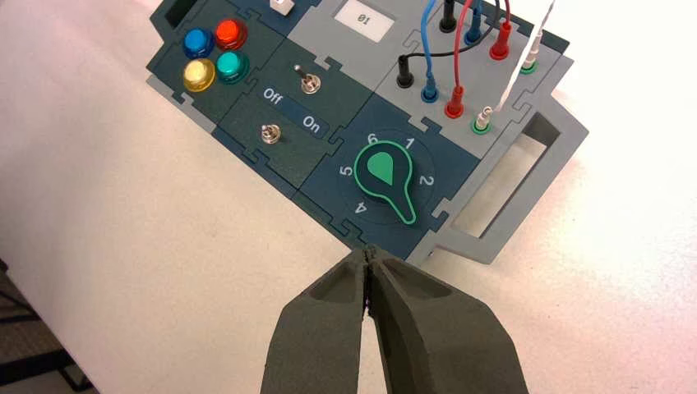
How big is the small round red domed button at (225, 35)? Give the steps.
Real span ≈ 3.0 cm
Edges: (214, 35), (246, 35)
Span in pixels = 246 − 214 = 32 px
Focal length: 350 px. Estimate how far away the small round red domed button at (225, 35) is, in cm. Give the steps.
Depth = focal length × real span / span in pixels = 350 × 3.0 / 32 = 32.8 cm
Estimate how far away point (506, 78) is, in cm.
26.3
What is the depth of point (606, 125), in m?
0.319
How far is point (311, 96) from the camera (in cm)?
29.7
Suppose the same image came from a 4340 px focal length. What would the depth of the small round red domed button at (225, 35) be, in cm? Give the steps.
Depth = focal length × real span / span in pixels = 4340 × 3.0 / 32 = 406.9 cm
